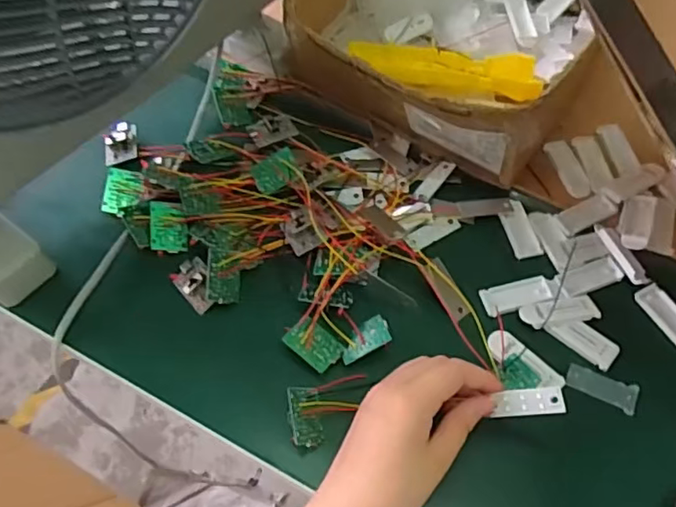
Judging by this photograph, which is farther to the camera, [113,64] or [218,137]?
[218,137]

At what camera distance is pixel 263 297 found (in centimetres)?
43.4

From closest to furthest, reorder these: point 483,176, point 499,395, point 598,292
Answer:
point 499,395 → point 598,292 → point 483,176

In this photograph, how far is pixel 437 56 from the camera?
0.505 m

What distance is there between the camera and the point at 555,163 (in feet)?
1.601

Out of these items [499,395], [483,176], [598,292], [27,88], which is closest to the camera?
[499,395]

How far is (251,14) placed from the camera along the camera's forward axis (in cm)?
53.7

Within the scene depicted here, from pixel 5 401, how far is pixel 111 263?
0.951 m

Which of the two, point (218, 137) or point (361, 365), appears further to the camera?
point (218, 137)

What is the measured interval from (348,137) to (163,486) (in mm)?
814

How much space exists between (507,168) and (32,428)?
3.411 ft

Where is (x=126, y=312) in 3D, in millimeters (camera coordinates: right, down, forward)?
(-143, 41, 413)

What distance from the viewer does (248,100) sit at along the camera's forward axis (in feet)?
1.718

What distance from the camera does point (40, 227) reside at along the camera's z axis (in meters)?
0.437

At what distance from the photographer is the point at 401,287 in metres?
0.419

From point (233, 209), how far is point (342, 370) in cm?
15.0

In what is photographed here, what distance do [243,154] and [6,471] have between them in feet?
1.716

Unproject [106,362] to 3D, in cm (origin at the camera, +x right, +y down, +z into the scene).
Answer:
(-15.0, 7.1, 39.3)

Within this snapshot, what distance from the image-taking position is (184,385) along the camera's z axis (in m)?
0.392

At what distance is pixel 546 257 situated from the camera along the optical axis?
44.1cm

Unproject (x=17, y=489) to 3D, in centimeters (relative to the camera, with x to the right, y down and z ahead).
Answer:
(-37.2, 27.6, 70.2)

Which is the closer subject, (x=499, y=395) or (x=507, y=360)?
(x=499, y=395)

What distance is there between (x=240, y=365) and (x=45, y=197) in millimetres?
190
